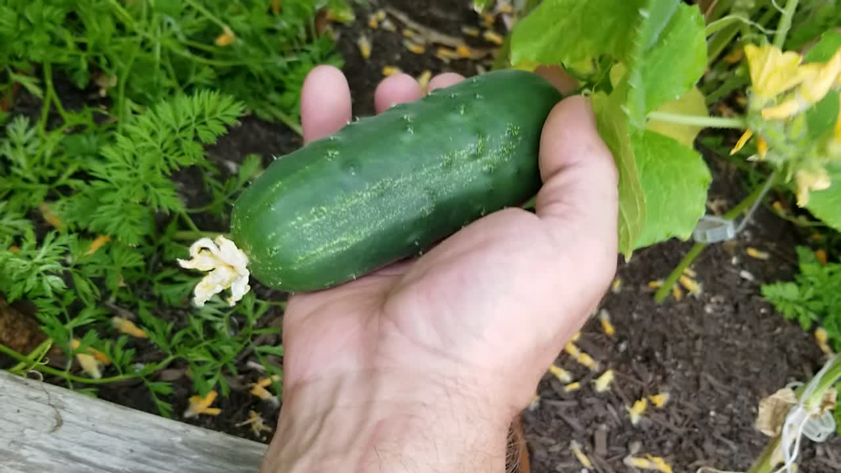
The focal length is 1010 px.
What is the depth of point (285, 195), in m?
0.365
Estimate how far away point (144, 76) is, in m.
0.520
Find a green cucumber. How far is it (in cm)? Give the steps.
Location: (393, 182)
Endpoints: (246, 253), (559, 99)
Apparent size = √((559 − 246)² + (253 − 99)²) = 349 px
Real size ≈ 13.0 cm
Distance = focal length × real size / apparent size = 1010 × 13.0 / 349 = 37.6 cm
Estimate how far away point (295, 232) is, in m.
0.364
